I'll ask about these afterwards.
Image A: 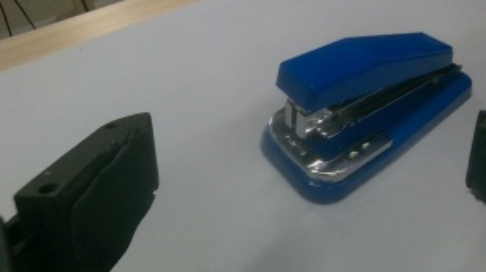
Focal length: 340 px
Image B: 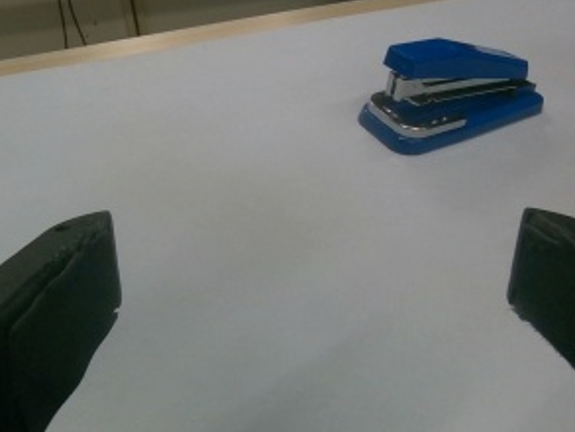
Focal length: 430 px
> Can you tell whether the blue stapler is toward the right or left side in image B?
Right.
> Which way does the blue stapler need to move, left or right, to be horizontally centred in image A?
Left.
